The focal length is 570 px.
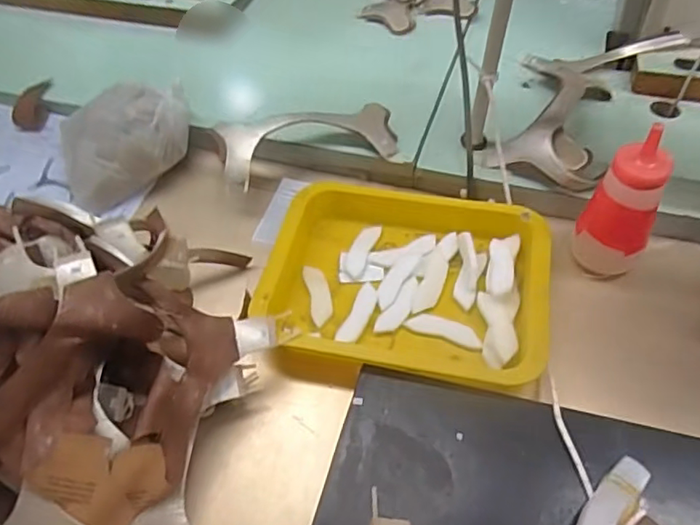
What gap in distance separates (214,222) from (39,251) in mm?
188

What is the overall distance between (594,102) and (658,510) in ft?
1.54

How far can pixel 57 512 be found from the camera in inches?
16.08

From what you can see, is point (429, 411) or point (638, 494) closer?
point (638, 494)

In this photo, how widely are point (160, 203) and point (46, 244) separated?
17.1 centimetres

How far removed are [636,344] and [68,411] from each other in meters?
0.49

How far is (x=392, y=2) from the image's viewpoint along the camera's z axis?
2.658 feet

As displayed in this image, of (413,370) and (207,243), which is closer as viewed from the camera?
(413,370)

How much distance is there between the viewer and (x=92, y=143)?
2.040ft

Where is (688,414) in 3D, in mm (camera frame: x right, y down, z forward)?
(281, 126, 477)

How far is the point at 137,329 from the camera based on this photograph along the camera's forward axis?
17.67 inches

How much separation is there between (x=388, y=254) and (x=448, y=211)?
0.08 meters

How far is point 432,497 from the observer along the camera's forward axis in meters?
0.42

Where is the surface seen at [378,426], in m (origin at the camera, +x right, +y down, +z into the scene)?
(0.022, 0.129, 0.451)

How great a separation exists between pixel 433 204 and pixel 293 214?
0.14m

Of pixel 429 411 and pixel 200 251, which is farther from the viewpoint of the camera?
pixel 200 251

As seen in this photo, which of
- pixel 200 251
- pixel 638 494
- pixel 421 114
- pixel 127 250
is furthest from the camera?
pixel 421 114

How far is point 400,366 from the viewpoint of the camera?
50.2cm

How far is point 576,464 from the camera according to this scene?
16.71 inches

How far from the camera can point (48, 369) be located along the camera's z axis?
1.430ft

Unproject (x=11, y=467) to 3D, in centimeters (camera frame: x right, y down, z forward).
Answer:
(-24.4, 14.8, 41.4)

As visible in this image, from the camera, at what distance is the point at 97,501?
1.372 ft

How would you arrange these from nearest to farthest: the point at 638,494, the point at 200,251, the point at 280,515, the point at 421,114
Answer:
1. the point at 638,494
2. the point at 280,515
3. the point at 200,251
4. the point at 421,114
